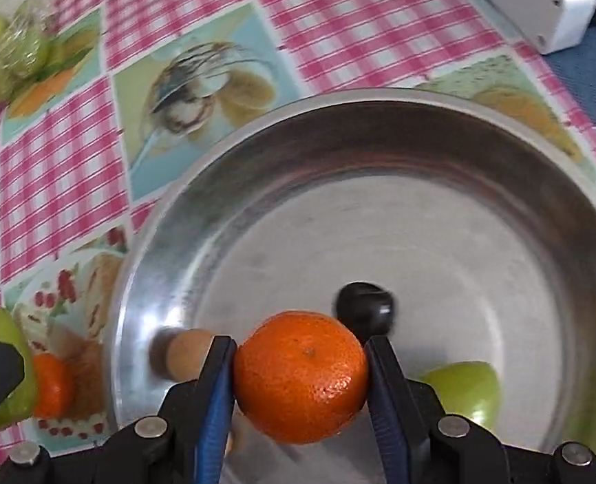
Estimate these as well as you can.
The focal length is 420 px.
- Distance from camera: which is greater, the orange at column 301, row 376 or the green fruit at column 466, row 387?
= green fruit
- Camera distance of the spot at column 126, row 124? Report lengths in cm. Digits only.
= 25.5
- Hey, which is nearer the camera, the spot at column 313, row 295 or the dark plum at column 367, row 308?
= dark plum at column 367, row 308
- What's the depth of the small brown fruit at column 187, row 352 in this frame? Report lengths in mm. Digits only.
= 177
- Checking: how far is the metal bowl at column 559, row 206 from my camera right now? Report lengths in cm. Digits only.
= 15.6
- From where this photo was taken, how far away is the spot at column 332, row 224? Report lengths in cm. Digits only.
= 20.0
